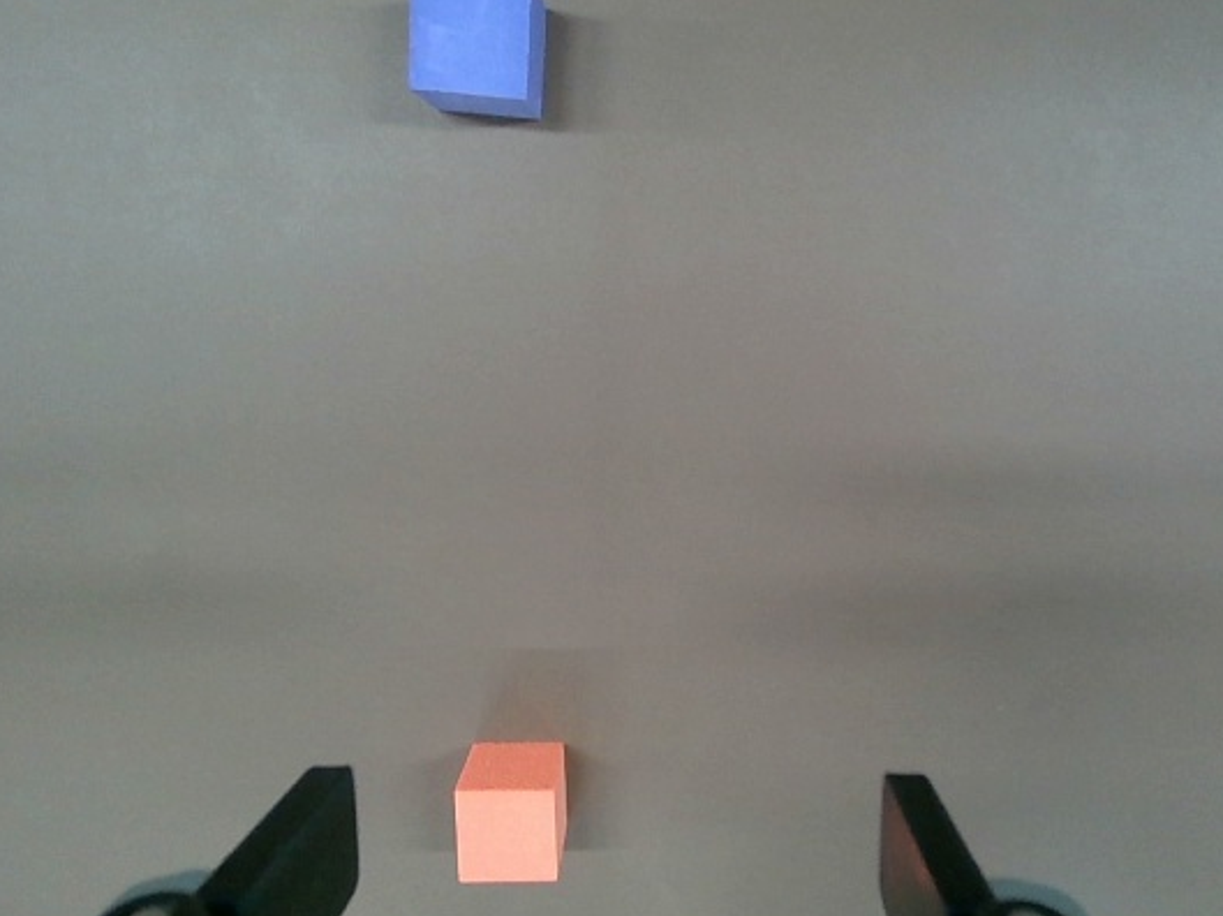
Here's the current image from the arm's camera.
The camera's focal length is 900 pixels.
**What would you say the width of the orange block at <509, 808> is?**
6.9 centimetres.

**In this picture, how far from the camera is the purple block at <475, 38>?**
44.7 centimetres.

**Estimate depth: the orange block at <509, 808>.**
53.8 centimetres.

